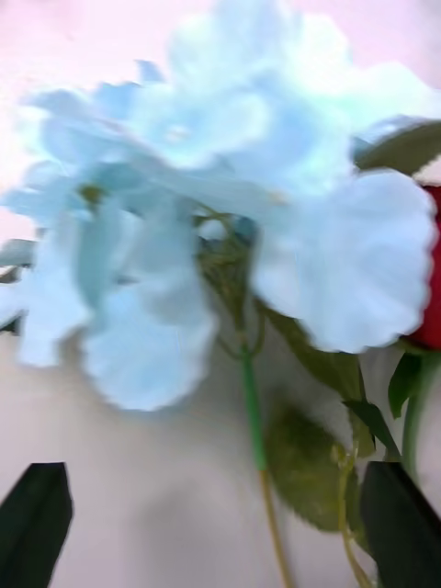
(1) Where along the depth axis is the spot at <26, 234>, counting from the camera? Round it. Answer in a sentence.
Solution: From the lens, the spot at <26, 234> is about 19 centimetres away.
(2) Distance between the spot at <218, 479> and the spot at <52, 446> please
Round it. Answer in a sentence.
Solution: Taking depth into account, the spot at <218, 479> and the spot at <52, 446> are 7 centimetres apart.
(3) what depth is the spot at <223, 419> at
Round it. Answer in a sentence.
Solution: The distance from the camera to the spot at <223, 419> comes out to 15 centimetres.
